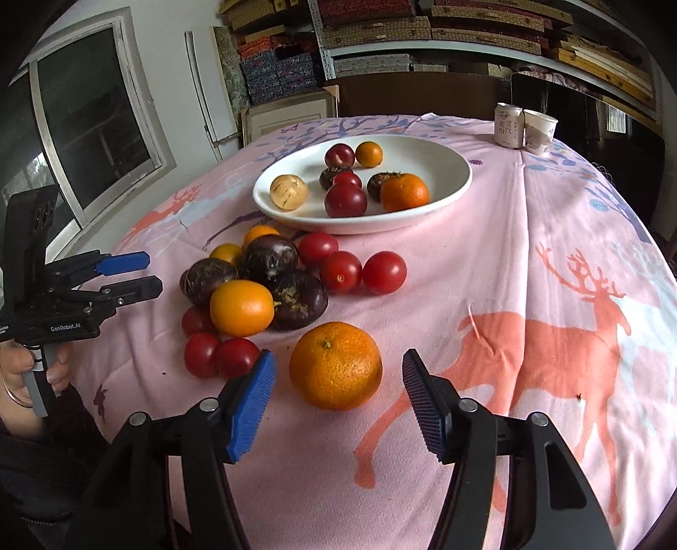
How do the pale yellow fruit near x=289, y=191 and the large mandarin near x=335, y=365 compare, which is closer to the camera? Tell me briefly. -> The large mandarin, I think.
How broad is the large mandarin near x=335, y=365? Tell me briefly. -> Just about 4.4cm.
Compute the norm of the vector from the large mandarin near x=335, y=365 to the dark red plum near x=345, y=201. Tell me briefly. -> ~15.3cm
